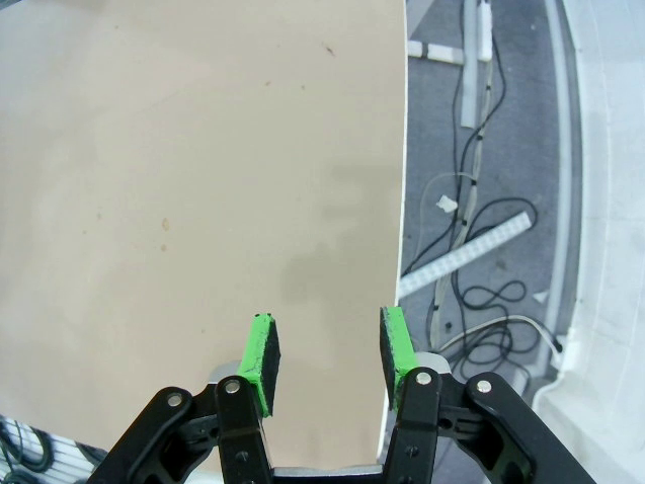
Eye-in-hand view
depth of the point at (110, 220):
325 mm
dist the point at (110, 220) to the point at (550, 324):
1567 mm
depth at the point at (546, 208):
1255 mm
the point at (331, 259) distance from lens:
334 mm
farther from viewpoint the point at (80, 246) vs the point at (483, 244):
The point at (483, 244)
closer: the point at (550, 324) or the point at (25, 95):
The point at (25, 95)
